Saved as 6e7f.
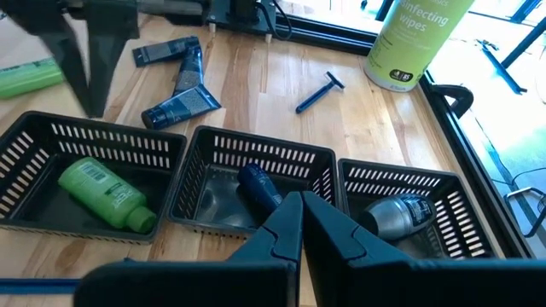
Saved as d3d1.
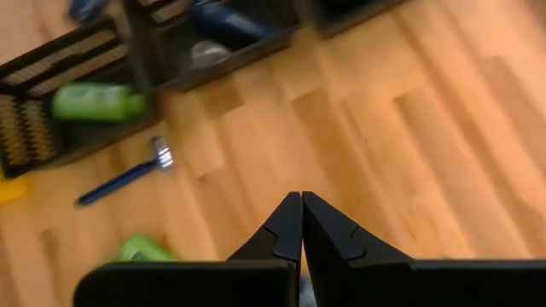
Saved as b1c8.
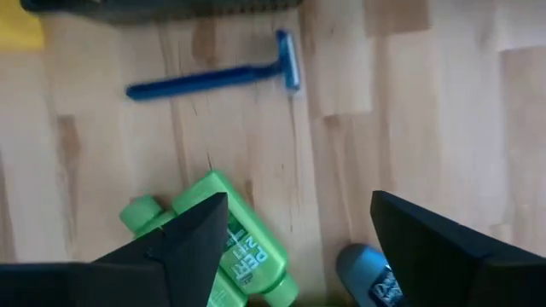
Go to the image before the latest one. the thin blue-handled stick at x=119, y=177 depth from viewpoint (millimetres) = 285
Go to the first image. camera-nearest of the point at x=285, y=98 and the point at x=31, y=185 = point at x=31, y=185
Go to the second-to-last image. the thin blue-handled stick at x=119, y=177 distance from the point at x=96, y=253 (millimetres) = 84
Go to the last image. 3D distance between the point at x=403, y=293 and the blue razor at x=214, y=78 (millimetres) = 154
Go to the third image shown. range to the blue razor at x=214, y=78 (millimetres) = 179
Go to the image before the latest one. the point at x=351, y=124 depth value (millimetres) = 276
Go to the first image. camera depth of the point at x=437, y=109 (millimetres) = 490
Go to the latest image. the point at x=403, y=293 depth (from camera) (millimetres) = 85
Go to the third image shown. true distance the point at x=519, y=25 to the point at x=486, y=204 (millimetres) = 121
